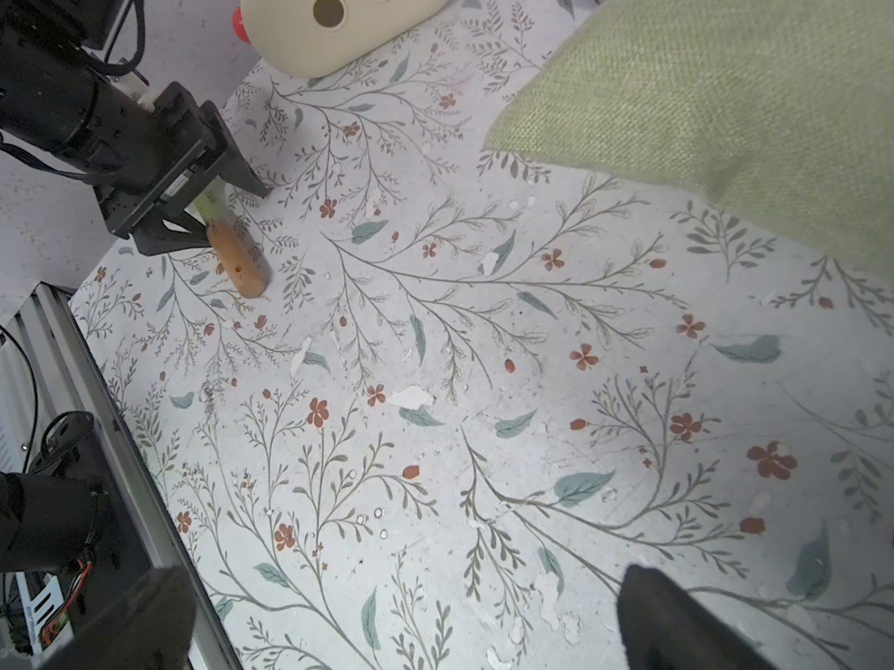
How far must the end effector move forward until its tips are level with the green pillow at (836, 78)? Around 105 mm.
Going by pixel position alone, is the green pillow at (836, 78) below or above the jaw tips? Above.
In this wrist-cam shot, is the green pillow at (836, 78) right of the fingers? Yes.
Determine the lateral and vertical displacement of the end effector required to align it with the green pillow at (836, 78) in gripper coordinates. Right by 137 mm, then up by 90 mm.
